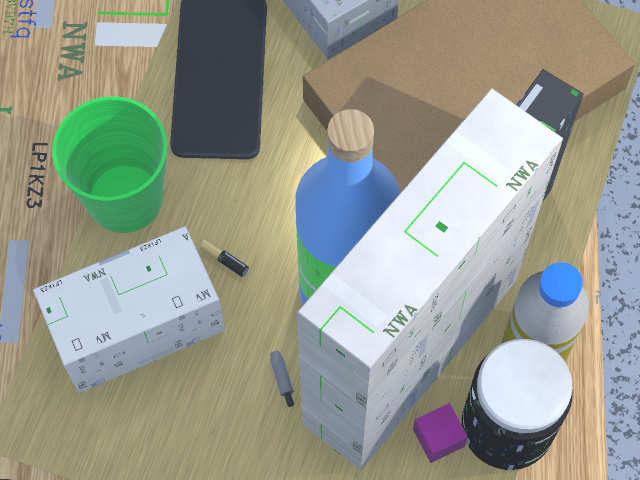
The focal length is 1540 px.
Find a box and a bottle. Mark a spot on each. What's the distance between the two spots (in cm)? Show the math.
Box: at (131, 309), depth ≈ 118.4 cm
Bottle: at (550, 308), depth ≈ 112.1 cm
Difference in the image plane ≈ 31.3 cm
Depth difference = 118.4 − 112.1 = 6.3 cm
Total distance = √(difference in the image plane² + depth difference²) = √(31.3² + 6.3²) = 31.9 cm
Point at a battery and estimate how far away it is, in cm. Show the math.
Location: (224, 257)
Opposite edges: (201, 242), (246, 272)
Size in the image = √((246 − 201)² + (272 − 242)²) = 54 px
True size ≈ 4.6 cm
Depth = focal length × true size / size in the image = 1540 × 4.6 / 54 = 131.2 cm
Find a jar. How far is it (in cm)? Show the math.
Location: (517, 403)
Opposite edges: (472, 382), (560, 426)
Size in the image = √((560 − 472)² + (426 − 382)²) = 98 px
True size ≈ 7.2 cm
Depth = focal length × true size / size in the image = 1540 × 7.2 / 98 = 113.1 cm
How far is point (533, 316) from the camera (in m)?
1.135
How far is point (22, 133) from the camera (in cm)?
132.6
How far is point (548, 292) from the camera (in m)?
1.104
